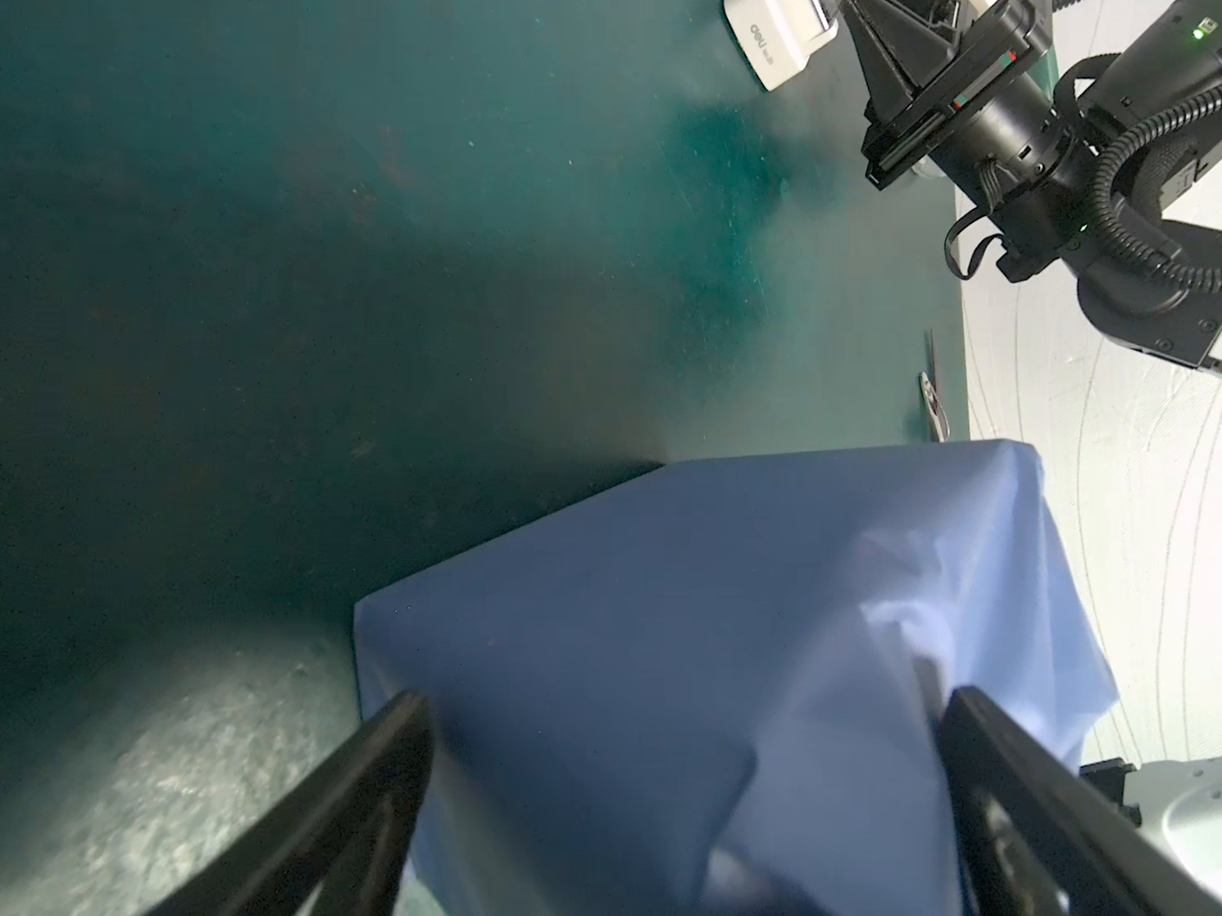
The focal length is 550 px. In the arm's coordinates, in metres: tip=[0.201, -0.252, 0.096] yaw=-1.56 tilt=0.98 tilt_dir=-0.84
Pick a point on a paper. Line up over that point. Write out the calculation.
Paper: pixel (672, 605)
Where the gripper would land: (677, 732)
Gap right in the picture ≈ 0.006 m
Gap up in the picture ≈ 0.018 m
Picture right, in the arm's axes = (cos(yaw), sin(yaw)) = (cos(-1.56), sin(-1.56)) = (0.011, -1.000)
Picture up, in the arm's axes = (-sin(yaw), cos(yaw)) = (1.000, 0.011)
Move = gap right * picture right + gap up * picture up = 0.006 * (0.011, -1.000) + 0.018 * (1.000, 0.011) = (0.018, -0.006) m
Goal = tip + move = (0.201, -0.252) + (0.018, -0.006) = (0.219, -0.258) m
Length of the move = sqrt(0.018^2 + (-0.006)^2) = 0.019 m
Lined up before the move (within 0.02 m)? 0.019 < 0.02, so yes
